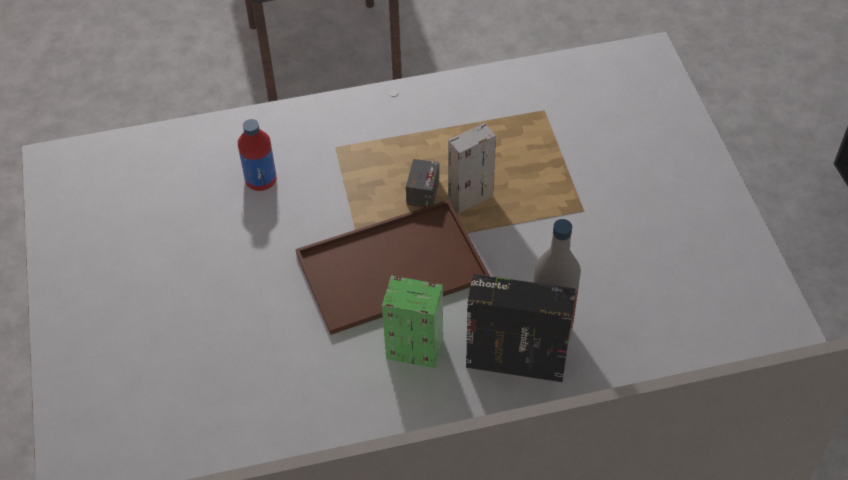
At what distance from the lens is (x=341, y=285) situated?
7.282 ft

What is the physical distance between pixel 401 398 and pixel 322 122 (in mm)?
666

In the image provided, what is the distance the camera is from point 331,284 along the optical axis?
87.46 inches

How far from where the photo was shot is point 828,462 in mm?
2919

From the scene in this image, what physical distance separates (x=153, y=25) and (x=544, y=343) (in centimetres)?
232.9

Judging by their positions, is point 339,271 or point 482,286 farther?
point 339,271

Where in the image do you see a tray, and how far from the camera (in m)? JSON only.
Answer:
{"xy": [382, 253], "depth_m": 2.263}

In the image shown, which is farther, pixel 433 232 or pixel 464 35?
pixel 464 35

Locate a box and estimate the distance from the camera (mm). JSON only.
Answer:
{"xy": [413, 321], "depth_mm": 2012}

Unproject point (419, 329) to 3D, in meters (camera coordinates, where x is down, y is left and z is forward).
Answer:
(0.149, 0.007, 2.027)

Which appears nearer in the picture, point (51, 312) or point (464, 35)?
point (51, 312)

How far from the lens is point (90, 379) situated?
2.112 metres

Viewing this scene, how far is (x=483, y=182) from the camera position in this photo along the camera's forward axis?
7.521 feet

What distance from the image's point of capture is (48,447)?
203.3 cm

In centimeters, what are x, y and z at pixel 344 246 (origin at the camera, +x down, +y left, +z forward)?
(1.2, 14.8, 227.4)

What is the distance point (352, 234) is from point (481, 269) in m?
0.252

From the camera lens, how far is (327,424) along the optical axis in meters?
2.051

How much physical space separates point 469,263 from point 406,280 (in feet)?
0.811

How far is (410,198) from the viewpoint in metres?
2.318
